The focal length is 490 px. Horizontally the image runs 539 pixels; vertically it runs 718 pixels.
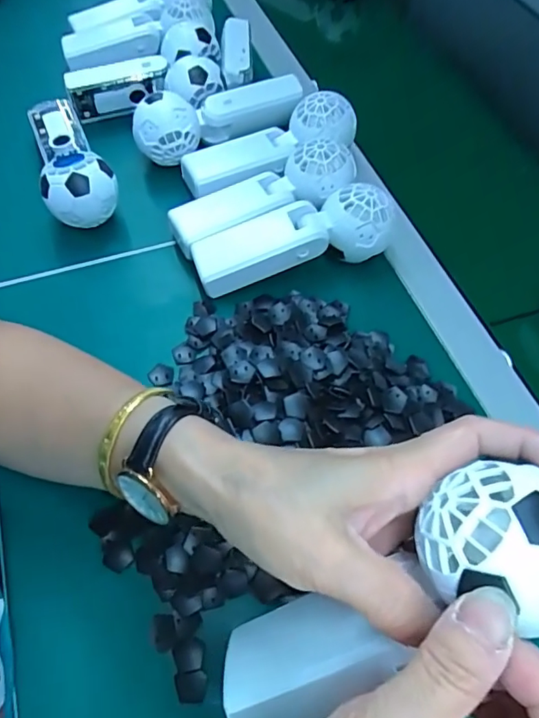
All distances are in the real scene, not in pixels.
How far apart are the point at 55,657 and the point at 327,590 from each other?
19.3cm

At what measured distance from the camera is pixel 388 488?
0.19 meters

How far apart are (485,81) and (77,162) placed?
2.248ft

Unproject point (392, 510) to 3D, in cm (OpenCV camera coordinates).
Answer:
(4.7, 5.8, 19.2)

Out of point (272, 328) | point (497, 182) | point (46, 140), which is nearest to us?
point (272, 328)

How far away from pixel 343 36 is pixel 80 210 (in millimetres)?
538

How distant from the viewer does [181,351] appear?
0.38 meters

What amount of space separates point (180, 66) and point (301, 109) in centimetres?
13.0

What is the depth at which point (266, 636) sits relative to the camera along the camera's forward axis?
0.23 m

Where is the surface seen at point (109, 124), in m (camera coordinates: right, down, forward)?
(-0.175, -0.256, 0.526)

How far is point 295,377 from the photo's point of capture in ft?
1.14

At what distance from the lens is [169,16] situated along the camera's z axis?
552 millimetres

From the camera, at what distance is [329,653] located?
204mm

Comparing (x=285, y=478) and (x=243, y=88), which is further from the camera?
(x=243, y=88)

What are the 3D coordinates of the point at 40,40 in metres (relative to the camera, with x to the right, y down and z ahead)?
(-0.290, -0.405, 0.608)

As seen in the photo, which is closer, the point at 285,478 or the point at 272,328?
the point at 285,478

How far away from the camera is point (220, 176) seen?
0.45m

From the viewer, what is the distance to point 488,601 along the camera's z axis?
6.57 inches

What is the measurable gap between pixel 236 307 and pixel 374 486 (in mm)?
246

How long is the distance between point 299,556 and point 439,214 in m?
0.91

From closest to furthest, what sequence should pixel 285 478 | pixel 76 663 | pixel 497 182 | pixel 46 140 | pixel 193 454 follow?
pixel 285 478
pixel 193 454
pixel 76 663
pixel 46 140
pixel 497 182

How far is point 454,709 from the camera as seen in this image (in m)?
0.15

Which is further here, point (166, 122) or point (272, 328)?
point (166, 122)
